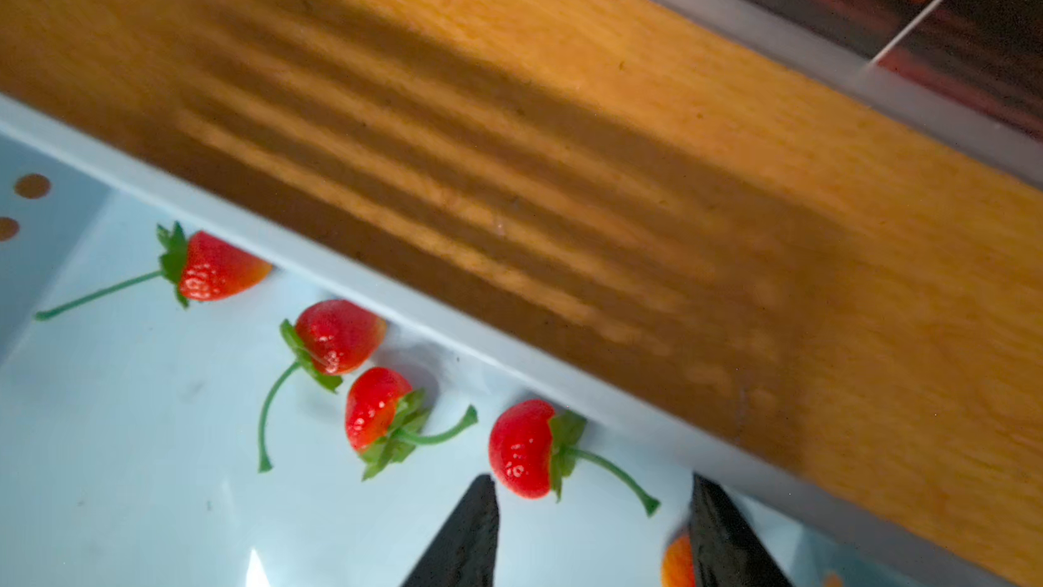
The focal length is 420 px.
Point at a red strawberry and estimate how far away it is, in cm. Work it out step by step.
Position in the image: (386, 414)
Edge pixels: (382, 367), (419, 445)
Size in pixels = sqrt((419 - 382)**2 + (445 - 367)**2) = 86 px
Actual size ~ 2.7 cm
Distance = focal length * actual size / size in pixels = 420 * 2.7 / 86 = 13.2 cm
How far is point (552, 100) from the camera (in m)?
0.171
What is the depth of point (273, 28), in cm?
17.4
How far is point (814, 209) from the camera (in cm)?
16.5
